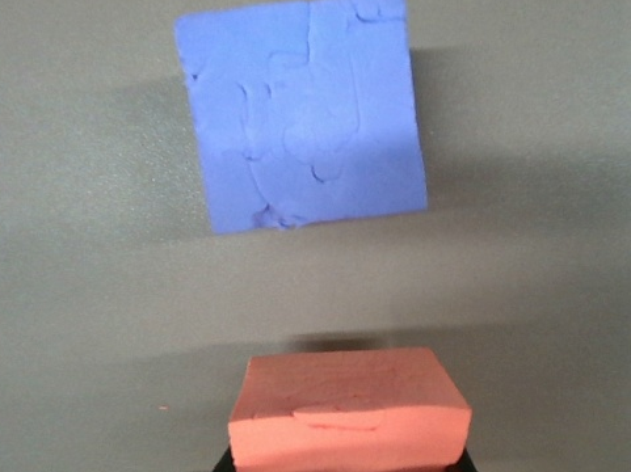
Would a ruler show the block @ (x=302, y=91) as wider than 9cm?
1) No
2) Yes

1)

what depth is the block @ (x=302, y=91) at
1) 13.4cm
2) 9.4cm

1)

